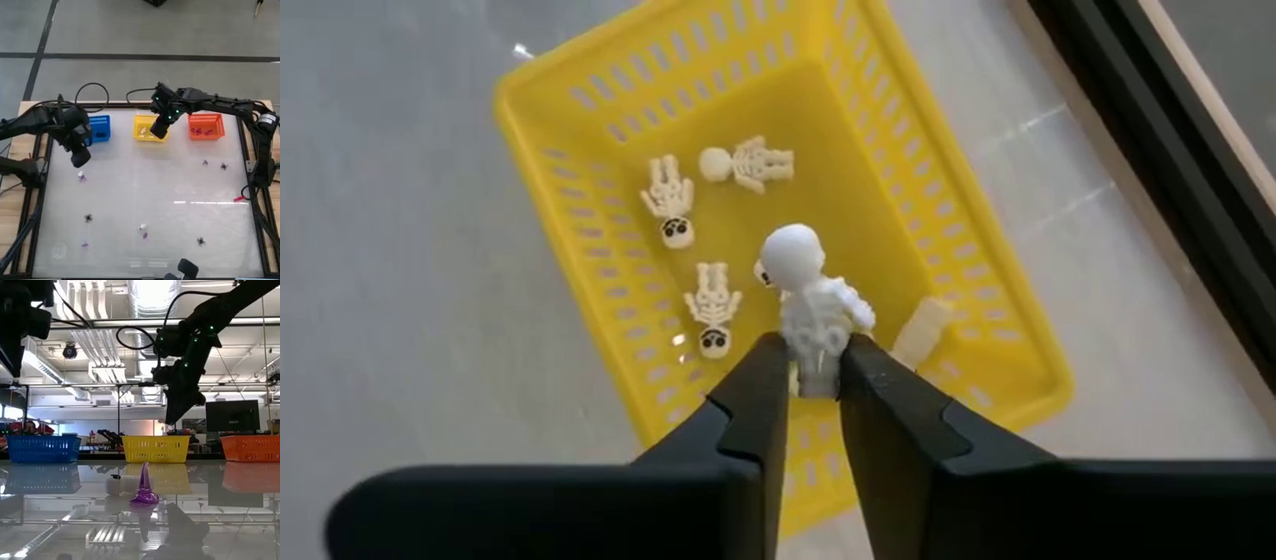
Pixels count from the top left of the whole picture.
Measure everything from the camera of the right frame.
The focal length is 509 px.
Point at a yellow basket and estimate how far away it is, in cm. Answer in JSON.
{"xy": [746, 234], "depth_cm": 19.2}
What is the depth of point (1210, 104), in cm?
18.1
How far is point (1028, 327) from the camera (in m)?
0.138
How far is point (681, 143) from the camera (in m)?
0.192
